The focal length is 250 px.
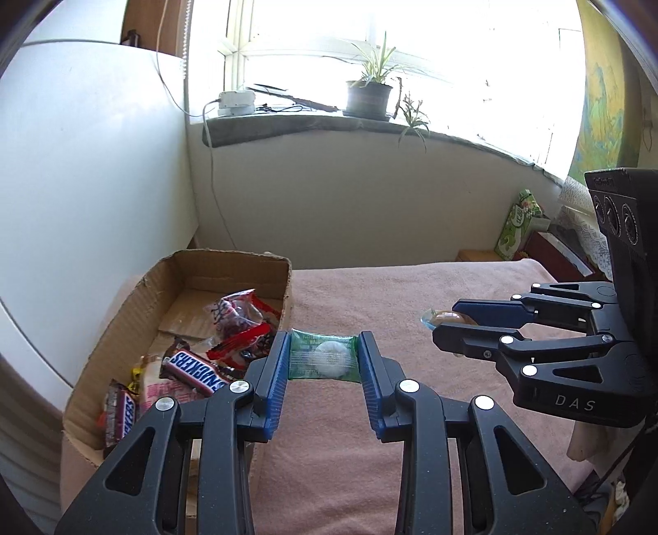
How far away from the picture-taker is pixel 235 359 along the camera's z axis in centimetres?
19.5

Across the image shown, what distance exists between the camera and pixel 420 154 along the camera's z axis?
66.8cm

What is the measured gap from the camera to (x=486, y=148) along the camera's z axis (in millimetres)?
668

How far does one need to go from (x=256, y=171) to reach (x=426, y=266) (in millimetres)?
504

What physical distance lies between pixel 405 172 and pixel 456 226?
321 millimetres

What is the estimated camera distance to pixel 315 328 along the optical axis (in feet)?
0.932

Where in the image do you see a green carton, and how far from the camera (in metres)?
[516,224], 0.814 metres

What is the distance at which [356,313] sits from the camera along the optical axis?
30.5cm

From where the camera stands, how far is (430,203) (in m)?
0.773

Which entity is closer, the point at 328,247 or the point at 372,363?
the point at 372,363

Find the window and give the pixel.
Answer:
(370,41)

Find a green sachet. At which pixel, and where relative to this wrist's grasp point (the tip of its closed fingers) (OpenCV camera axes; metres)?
[322, 359], offset (-0.001, 0.006, -0.016)

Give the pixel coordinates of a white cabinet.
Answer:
(91, 165)

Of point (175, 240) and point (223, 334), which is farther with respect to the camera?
point (175, 240)

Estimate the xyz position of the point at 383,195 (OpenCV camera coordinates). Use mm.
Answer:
(180, -238, 735)

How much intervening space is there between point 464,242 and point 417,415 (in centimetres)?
100.8

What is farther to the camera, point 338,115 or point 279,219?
point 279,219

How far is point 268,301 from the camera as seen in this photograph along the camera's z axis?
30.7 cm

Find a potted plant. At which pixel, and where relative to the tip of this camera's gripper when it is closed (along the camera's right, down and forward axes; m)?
(368, 93), offset (0.125, -0.539, 0.440)

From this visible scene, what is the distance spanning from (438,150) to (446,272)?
1.645 feet

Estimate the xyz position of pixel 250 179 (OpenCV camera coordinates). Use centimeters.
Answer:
(-20.4, -25.9, 64.6)

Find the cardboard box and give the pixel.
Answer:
(284, 284)

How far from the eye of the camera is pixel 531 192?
78.3cm
